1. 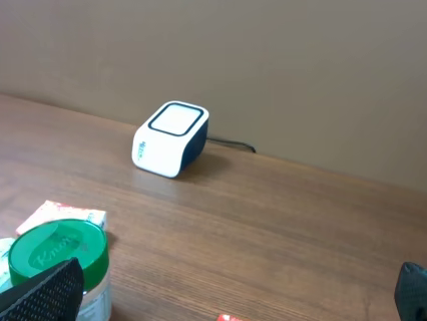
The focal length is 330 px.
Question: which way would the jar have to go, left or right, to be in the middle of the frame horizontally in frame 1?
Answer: right

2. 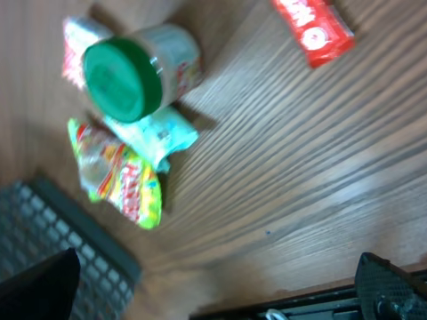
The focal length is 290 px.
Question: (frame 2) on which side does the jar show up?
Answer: left

